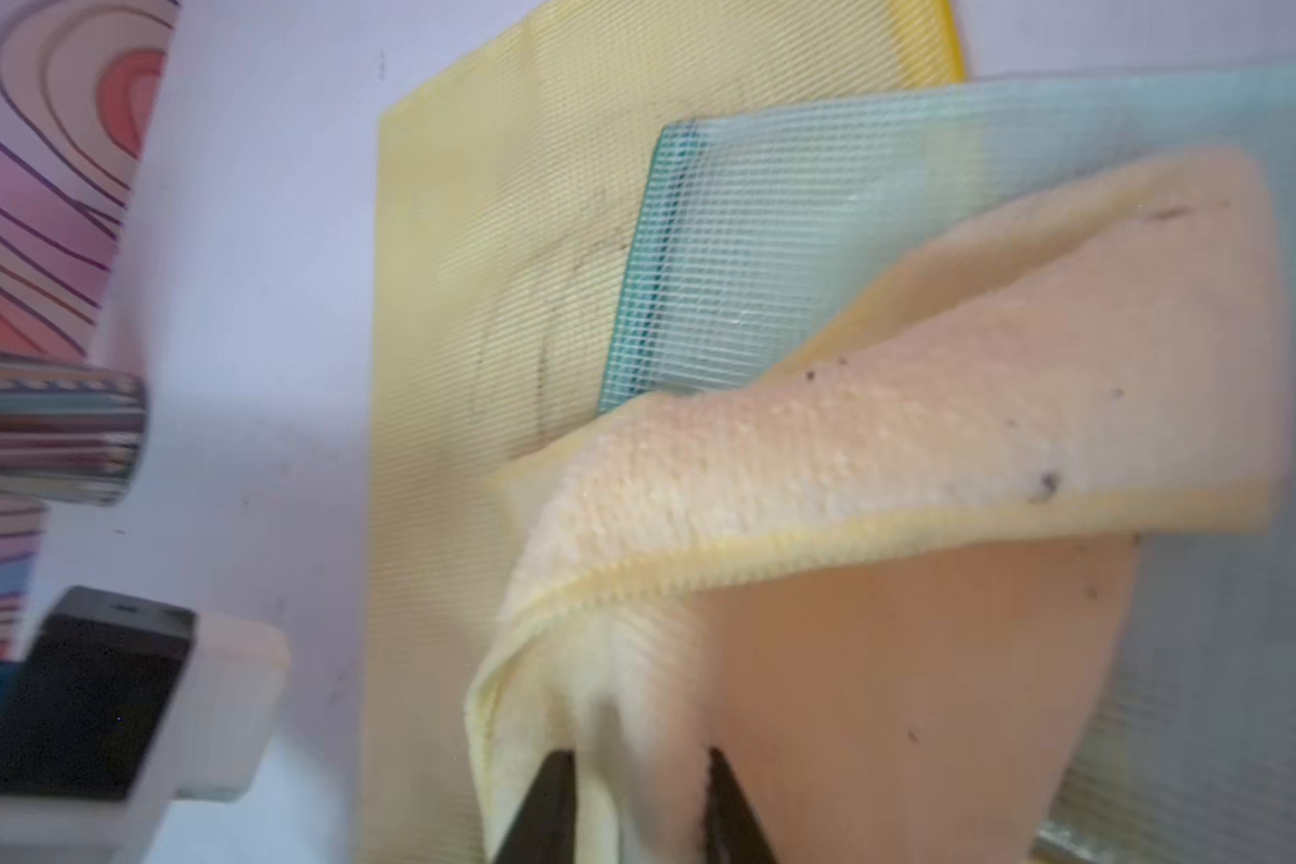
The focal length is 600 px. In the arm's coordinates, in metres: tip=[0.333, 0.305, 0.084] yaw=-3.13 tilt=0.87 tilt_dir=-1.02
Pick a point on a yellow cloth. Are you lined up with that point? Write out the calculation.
Yellow cloth: pixel (760, 6)
Going straight down, the gripper lands at: (677, 788)
Error right in the picture ≈ 0.000 m
Error up in the picture ≈ 0.200 m
Picture right, in the arm's axes = (cos(yaw), sin(yaw)) = (cos(-3.13), sin(-3.13)) = (-1.000, -0.012)
Picture up, in the arm's axes = (-sin(yaw), cos(yaw)) = (0.012, -1.000)
Move = error right × picture right + error up × picture up = 0.000 × (-1.000, -0.012) + 0.200 × (0.012, -1.000) = (0.002, -0.200) m
Goal = tip + move = (0.333, 0.305) + (0.002, -0.200) = (0.335, 0.105) m
Length of the move = √(0.002² + (-0.200)²) = 0.200 m
Lined up (within 0.02 m)? 0.200 ≥ 0.02, so no
